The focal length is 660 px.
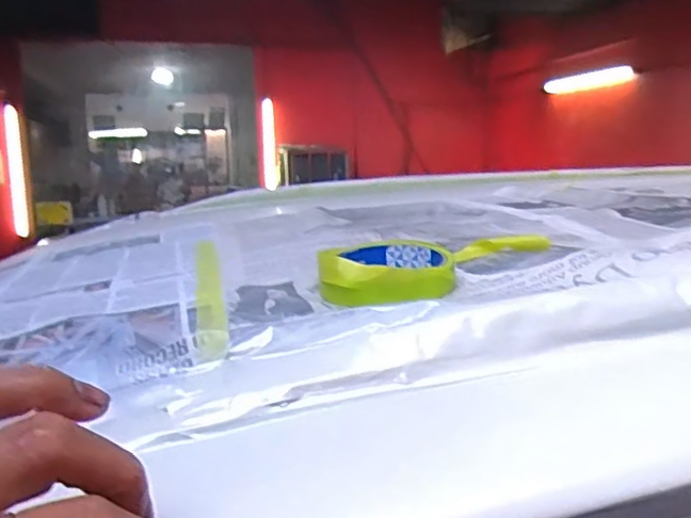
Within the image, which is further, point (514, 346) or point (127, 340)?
point (127, 340)

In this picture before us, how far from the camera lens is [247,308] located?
420mm

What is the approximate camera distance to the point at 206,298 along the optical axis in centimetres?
45.1

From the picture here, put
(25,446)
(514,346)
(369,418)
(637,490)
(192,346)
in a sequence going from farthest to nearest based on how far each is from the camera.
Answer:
(192,346)
(514,346)
(369,418)
(637,490)
(25,446)

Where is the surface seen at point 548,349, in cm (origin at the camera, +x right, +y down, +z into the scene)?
(9.6, 4.3, 31.2)

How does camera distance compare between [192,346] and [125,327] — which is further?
[125,327]

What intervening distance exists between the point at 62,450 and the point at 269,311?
9.66 inches

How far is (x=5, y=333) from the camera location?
0.44 meters

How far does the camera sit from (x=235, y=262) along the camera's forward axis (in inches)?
20.93

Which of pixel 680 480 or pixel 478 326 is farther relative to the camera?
pixel 478 326

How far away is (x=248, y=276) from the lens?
0.49m

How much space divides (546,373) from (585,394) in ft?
0.06

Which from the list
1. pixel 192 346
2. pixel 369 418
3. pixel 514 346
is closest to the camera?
pixel 369 418

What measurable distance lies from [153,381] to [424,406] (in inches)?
5.29

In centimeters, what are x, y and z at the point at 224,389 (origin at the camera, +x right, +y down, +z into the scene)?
(-5.4, 5.8, 29.2)

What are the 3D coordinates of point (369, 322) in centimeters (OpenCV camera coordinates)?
(1.2, 3.2, 33.3)

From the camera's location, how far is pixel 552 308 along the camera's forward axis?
1.078 feet

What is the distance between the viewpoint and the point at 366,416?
283 millimetres

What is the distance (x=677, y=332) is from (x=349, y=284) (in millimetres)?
178

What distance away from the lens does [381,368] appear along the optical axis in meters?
0.30

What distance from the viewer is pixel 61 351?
1.274ft

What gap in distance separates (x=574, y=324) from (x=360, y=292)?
0.13 metres

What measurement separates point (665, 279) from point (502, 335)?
0.10 m
